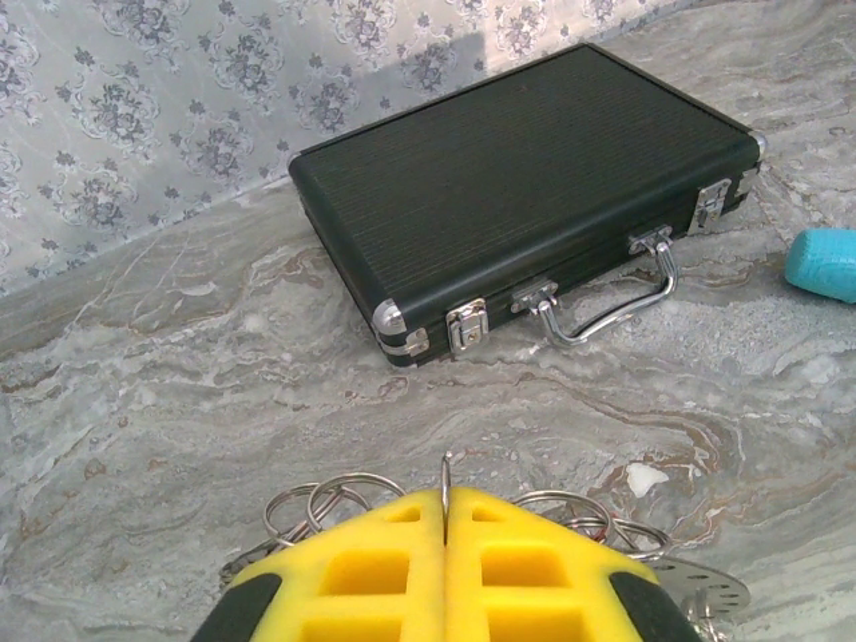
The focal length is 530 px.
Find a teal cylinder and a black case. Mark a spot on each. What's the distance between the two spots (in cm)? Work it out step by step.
Teal cylinder: pixel (823, 261), depth: about 32.0 cm
Black case: pixel (522, 174), depth: about 36.5 cm
Difference in the image plane: about 19.0 cm
Depth difference = 36.5 - 32.0 = 4.5 cm
Total distance = sqrt(difference in the image plane^2 + depth difference^2) = sqrt(19.0^2 + 4.5^2) = 19.5 cm
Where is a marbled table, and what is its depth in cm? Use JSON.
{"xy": [201, 388], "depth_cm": 37.0}
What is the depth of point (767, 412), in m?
0.302
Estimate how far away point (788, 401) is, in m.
0.305
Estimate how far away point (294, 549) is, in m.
0.070
